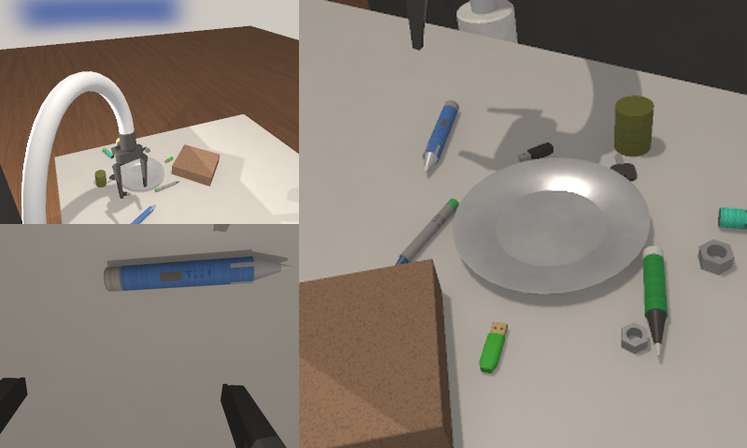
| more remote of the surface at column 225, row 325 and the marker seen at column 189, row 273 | The surface at column 225, row 325. |
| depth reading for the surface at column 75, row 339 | 28 cm. |
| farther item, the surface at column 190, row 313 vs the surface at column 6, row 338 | The surface at column 6, row 338. |
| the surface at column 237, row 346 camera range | 26 cm. |
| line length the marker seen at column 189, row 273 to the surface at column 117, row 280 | 5 cm. |
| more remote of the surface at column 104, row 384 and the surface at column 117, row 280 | The surface at column 104, row 384. |
